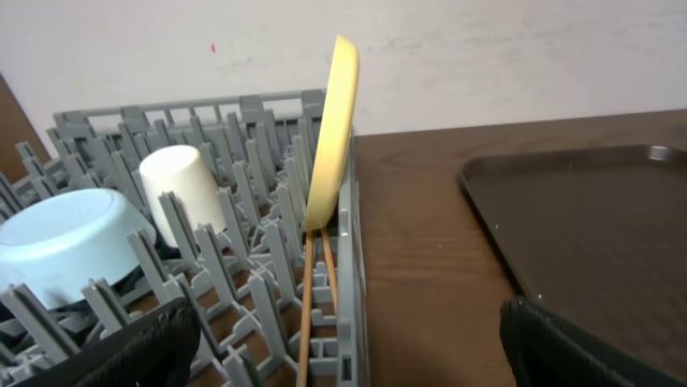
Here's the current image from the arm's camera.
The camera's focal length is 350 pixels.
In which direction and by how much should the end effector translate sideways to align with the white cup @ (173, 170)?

The arm's lateral step to align the jaws with the white cup @ (173, 170) is 15.9 centimetres to the left.

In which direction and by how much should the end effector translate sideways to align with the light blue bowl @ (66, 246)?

The arm's lateral step to align the jaws with the light blue bowl @ (66, 246) is 20.6 centimetres to the left.

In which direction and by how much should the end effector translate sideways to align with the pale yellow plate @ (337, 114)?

The arm's lateral step to align the jaws with the pale yellow plate @ (337, 114) is 0.5 centimetres to the left.

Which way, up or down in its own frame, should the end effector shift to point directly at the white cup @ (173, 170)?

In the end effector's frame, the vertical direction toward the white cup @ (173, 170) is down.

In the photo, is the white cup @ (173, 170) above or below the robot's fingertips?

The white cup @ (173, 170) appears above the robot's fingertips in the photo.

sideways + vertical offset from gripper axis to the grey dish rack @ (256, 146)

The sideways and vertical offset from the gripper's axis to the grey dish rack @ (256, 146) is 10.3 centimetres to the left and 5.6 centimetres down.

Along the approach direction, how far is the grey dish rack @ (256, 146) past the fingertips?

To be level with the grey dish rack @ (256, 146), the gripper must still advance 31.3 centimetres.

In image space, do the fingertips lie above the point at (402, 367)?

Yes.

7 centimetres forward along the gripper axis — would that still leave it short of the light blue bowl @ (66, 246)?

yes

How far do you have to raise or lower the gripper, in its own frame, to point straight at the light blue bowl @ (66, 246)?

For the arm to point straight at the light blue bowl @ (66, 246), its up/down shift in the gripper's frame is 7.5 centimetres down.

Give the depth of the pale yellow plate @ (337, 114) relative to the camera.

From the viewpoint of this photo, the pale yellow plate @ (337, 114) is 24.9 centimetres away.

